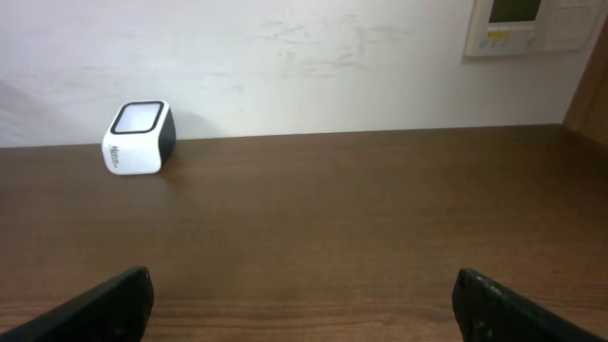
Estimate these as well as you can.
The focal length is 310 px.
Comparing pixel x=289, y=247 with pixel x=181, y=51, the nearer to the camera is pixel x=289, y=247.
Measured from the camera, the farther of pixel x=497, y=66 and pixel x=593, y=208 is pixel x=497, y=66.
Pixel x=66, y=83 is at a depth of 570 mm.
